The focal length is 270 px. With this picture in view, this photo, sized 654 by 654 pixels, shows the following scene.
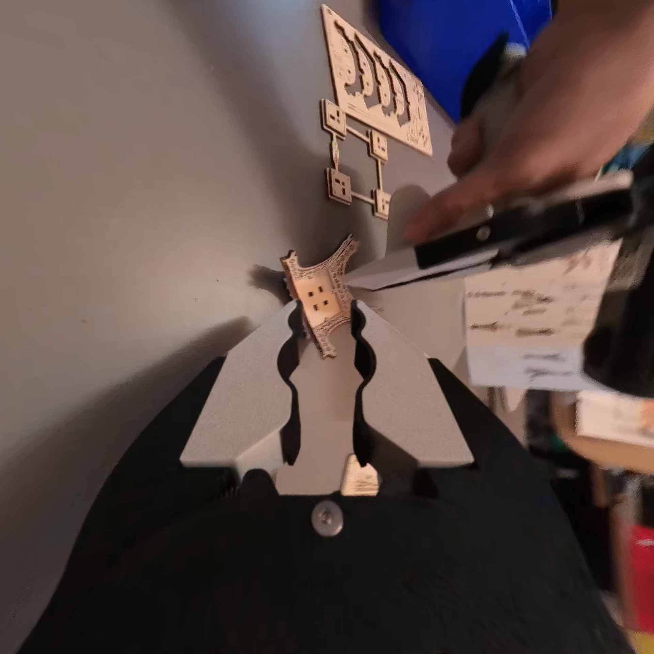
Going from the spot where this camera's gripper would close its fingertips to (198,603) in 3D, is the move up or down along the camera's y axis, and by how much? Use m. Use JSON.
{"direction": "down", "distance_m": 0.055}

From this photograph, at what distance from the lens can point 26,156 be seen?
0.379 feet

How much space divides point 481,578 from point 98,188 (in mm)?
191

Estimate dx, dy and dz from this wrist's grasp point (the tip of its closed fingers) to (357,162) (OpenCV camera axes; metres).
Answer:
(0.029, -0.139, 0.103)

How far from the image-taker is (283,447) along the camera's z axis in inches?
2.83

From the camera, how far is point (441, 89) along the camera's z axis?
35.5cm

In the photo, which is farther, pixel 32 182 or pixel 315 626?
pixel 32 182

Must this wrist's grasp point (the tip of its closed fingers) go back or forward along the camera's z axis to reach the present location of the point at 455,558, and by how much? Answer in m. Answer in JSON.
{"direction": "back", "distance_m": 0.108}

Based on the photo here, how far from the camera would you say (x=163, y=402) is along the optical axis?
0.14 metres

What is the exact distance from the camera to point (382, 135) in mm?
285

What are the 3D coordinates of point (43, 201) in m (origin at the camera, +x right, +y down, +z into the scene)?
(-0.122, -0.054, 0.118)

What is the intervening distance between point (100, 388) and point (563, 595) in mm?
164

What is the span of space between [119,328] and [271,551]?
130 mm

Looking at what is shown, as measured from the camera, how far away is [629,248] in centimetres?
14.1

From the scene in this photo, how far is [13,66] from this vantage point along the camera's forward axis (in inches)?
4.54

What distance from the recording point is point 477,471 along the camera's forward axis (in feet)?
0.20

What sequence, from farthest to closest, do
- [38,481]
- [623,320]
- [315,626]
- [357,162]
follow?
[357,162] → [623,320] → [38,481] → [315,626]

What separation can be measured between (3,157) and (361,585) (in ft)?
0.61

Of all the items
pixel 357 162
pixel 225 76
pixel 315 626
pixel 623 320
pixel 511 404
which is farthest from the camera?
pixel 511 404

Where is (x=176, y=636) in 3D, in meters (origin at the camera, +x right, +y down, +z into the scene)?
(-0.021, 0.042, 0.038)

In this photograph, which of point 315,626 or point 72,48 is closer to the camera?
point 315,626

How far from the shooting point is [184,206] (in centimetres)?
15.5

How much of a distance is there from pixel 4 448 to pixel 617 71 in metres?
0.29

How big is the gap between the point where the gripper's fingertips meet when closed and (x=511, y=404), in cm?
47.8

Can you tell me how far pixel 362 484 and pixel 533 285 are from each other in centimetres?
33.0

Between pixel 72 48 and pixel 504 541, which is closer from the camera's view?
pixel 504 541

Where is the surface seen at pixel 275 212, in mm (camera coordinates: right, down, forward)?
(-37, -81, 193)
